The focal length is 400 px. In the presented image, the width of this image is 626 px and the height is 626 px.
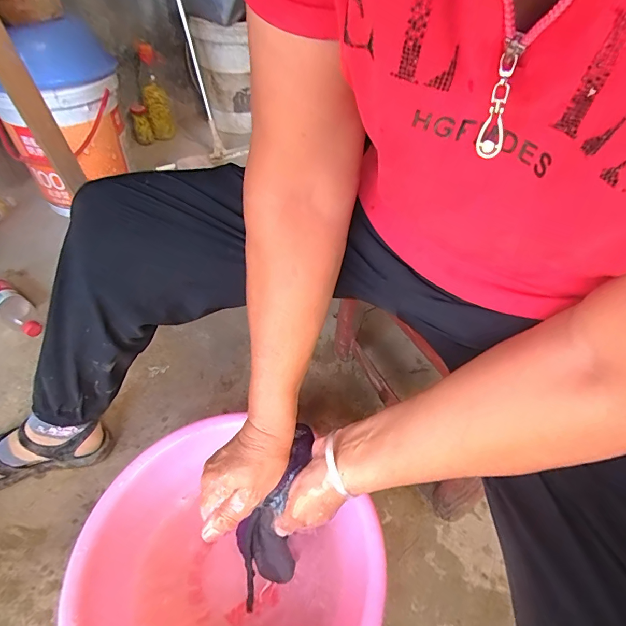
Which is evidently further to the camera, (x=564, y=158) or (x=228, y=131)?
(x=228, y=131)

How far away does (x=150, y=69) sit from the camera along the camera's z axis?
4.517 ft

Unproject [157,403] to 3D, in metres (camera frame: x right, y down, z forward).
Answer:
(-0.297, 0.173, 0.765)

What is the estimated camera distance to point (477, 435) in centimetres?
27.7

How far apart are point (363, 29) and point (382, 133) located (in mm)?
50

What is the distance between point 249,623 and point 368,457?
363 mm

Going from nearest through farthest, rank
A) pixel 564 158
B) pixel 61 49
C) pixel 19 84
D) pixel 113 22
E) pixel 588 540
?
pixel 564 158 → pixel 588 540 → pixel 19 84 → pixel 61 49 → pixel 113 22

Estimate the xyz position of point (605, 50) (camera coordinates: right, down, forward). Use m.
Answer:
(0.104, -0.093, 0.142)

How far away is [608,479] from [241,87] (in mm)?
1584

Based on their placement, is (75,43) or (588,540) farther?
(75,43)

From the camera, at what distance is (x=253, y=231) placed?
0.330 m

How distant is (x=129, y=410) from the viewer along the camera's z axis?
0.756 m

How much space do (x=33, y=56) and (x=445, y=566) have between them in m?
1.302

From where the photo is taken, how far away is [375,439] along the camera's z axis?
0.344 m

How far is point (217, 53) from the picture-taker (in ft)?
4.484

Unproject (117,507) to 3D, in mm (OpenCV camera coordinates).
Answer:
(-257, 256, 526)

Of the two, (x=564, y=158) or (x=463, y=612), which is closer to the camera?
(x=564, y=158)

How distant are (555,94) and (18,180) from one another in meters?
1.590

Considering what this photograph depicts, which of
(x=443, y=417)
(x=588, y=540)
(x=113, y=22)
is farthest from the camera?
(x=113, y=22)

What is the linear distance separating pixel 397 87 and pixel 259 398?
0.910 feet

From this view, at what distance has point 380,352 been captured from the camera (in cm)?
85.5

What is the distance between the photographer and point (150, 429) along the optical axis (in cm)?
72.4

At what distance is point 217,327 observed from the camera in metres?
0.868
